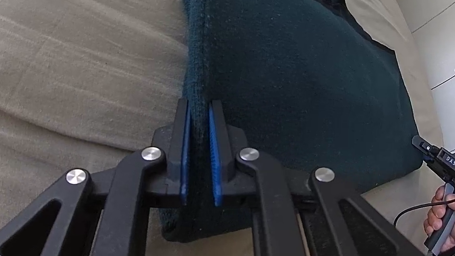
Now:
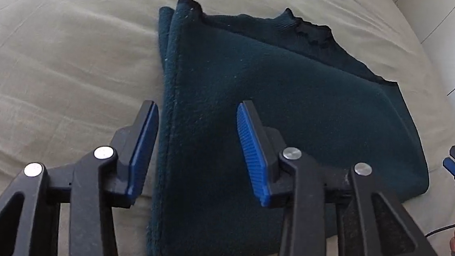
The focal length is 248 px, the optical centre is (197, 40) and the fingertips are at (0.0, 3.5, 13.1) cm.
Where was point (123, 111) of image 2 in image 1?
[129, 37]
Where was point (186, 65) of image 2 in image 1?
out of view
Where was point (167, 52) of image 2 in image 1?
out of view
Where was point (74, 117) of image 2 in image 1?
[63, 38]
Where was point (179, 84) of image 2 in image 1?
out of view
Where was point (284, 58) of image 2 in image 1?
[304, 4]
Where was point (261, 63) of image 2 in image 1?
[283, 1]
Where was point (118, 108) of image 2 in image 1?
[124, 33]
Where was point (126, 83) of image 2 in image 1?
[135, 2]
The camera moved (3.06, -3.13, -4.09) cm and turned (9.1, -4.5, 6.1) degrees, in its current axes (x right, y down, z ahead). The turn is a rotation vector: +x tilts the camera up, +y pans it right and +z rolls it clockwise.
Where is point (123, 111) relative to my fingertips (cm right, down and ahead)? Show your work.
Same point in image 1: (129, 37)
Lens distortion: too large to triangulate
Depth by eye ~ 17.8 cm
Right of the camera ~ -5.7 cm
Down from the camera ~ 5.5 cm
Offset = (right, down, depth) - fingertips = (-5.7, 5.5, 17.8) - (0.0, 3.5, 13.1) = (-5.7, 2.0, 4.7) cm
Between the fingers? no
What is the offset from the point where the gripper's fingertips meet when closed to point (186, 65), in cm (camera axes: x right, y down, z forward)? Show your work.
Same point in image 1: out of view, so can't triangulate
Depth by eye ~ 22.1 cm
Right of the camera = (x - centre x) * depth / focal length = (186 - 197) * 22.1 / 248 = -1.0 cm
Down from the camera = (y - centre y) * depth / focal length = (65 - 40) * 22.1 / 248 = 2.2 cm
Offset = (right, down, depth) - fingertips = (-1.0, 2.2, 22.1) - (0.0, 3.5, 13.1) = (-1.0, -1.3, 9.0) cm
Between the fingers? no
